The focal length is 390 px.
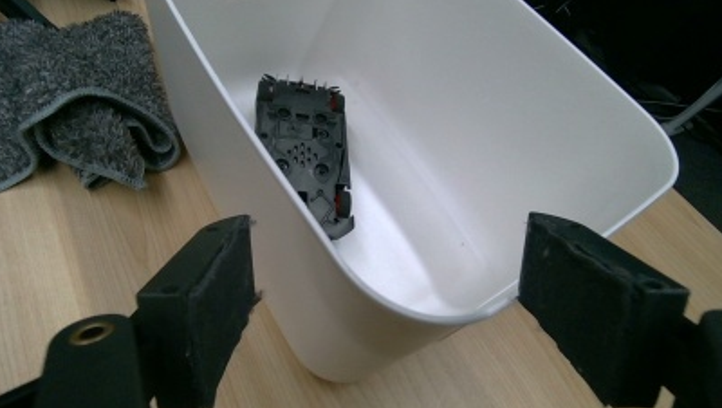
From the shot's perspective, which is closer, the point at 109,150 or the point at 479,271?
the point at 109,150

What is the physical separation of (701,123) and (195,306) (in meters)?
2.328

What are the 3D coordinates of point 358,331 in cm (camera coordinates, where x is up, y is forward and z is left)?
(-4.7, 14.3, 0.1)

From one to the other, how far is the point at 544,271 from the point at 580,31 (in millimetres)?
2335

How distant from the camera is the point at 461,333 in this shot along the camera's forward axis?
26.8 cm

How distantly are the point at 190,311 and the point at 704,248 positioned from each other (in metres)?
0.478

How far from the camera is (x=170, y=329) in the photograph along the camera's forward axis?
6.2cm

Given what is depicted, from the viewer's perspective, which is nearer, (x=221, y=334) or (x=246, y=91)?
(x=221, y=334)

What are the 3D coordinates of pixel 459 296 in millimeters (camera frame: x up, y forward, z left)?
(-67, 283, -71)

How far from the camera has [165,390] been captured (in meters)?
0.064

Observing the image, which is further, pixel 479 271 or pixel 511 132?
pixel 479 271

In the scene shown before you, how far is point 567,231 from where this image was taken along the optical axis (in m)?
0.084

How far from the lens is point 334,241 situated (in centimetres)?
28.2

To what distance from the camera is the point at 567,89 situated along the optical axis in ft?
0.754

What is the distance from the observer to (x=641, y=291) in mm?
64

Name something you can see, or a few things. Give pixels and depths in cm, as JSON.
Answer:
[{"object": "cloth", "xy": [71, 92], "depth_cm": 22.3}]

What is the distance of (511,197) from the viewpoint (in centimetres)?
27.6
